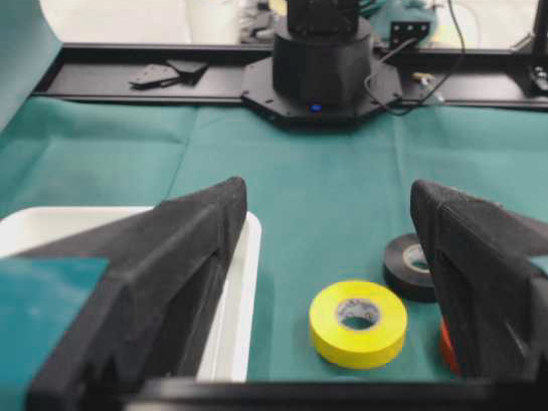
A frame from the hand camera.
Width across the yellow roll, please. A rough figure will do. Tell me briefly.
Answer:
About 0.07 metres across.
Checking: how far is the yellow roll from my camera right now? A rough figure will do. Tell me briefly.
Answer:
Its depth is about 0.50 metres.
